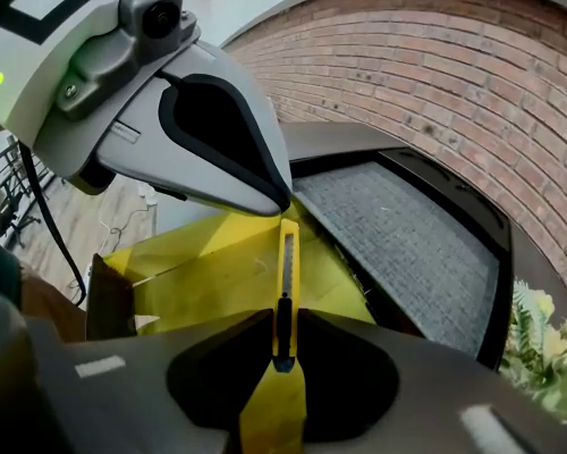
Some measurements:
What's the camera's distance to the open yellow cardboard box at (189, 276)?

It's roughly 15.3cm from the lens.

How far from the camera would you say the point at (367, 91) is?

Somewhere near 62.1cm.

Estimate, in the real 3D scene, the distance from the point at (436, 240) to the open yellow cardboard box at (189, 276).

It's about 22.8cm.

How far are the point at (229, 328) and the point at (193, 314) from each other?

Best guess: 8.4cm.

